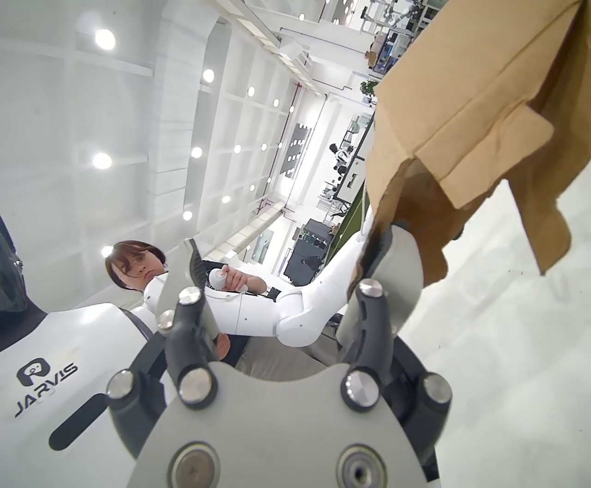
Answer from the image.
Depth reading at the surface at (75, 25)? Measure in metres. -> 2.16
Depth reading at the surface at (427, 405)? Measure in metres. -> 0.07
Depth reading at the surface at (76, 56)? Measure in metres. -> 2.29
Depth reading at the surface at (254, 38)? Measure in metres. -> 4.25
